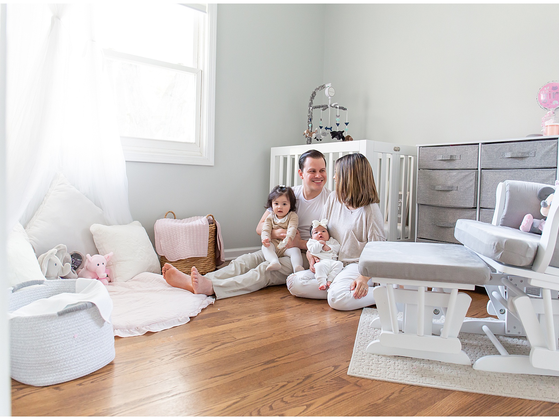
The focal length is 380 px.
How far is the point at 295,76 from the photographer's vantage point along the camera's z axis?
3.27 m

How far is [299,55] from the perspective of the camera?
329cm

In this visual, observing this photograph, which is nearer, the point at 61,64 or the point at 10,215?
the point at 10,215

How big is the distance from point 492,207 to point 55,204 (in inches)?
92.9

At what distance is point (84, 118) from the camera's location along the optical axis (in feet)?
6.65

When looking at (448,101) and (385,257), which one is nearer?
(385,257)

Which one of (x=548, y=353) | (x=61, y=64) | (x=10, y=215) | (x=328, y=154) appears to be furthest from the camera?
(x=328, y=154)

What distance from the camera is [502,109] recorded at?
93.4 inches

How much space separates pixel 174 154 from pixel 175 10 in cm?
100

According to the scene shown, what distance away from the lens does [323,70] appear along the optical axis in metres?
3.49

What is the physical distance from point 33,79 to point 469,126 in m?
2.50

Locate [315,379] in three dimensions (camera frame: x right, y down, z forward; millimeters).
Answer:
(106, 502, 1114)

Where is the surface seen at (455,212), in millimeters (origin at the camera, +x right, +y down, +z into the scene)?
(1050, 12, 2238)

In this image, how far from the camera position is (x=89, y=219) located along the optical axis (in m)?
2.10

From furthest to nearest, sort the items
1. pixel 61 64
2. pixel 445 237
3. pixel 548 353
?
pixel 445 237 > pixel 61 64 > pixel 548 353

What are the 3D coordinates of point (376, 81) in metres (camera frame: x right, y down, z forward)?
(0.79, -1.04, 3.05)

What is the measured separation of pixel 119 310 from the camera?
5.40ft

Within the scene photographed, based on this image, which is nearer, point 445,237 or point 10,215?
point 10,215

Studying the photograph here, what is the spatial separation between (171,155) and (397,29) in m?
1.97

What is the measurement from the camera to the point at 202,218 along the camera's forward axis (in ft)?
8.07

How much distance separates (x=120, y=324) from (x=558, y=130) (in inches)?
90.2

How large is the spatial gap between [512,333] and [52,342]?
1.58m

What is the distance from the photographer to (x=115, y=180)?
7.18ft
